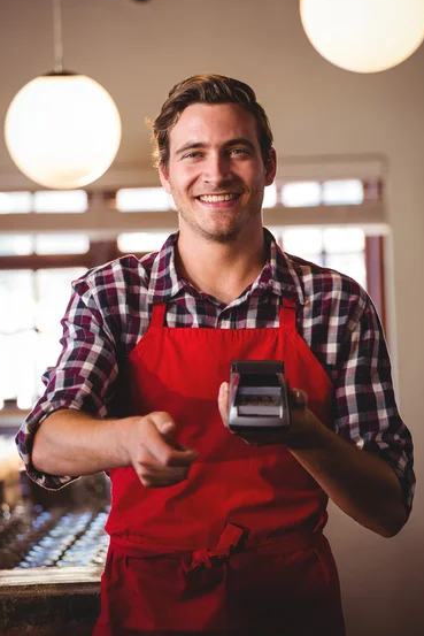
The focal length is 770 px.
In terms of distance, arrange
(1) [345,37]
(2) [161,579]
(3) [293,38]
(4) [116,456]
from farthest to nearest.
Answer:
(3) [293,38]
(1) [345,37]
(2) [161,579]
(4) [116,456]

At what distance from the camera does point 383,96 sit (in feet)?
14.5

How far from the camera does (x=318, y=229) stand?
4.46 m

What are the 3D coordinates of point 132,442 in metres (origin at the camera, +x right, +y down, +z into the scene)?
(-0.10, 0.16, 0.99)

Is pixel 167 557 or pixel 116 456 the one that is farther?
pixel 167 557

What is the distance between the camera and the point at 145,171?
4.46 meters

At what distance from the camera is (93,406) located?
51.3 inches

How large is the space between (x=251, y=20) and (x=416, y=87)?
3.41 feet

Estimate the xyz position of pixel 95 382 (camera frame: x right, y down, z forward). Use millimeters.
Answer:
(-198, 110, 1307)

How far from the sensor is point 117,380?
141 centimetres

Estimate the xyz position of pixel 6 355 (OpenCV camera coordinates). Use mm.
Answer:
(-1363, 251, 5072)

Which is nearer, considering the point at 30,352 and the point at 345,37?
the point at 345,37

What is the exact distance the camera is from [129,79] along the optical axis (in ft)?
14.6

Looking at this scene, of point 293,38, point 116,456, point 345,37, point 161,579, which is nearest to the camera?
point 116,456

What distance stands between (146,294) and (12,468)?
2.38 m

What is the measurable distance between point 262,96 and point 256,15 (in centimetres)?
48

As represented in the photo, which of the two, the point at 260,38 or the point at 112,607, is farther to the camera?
the point at 260,38

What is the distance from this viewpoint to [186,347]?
4.60ft

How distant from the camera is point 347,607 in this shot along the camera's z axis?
4.08 meters

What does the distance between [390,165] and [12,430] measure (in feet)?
9.11

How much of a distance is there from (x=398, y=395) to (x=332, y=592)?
10.1ft

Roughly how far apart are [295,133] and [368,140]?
1.39ft

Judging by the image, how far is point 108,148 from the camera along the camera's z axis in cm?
270
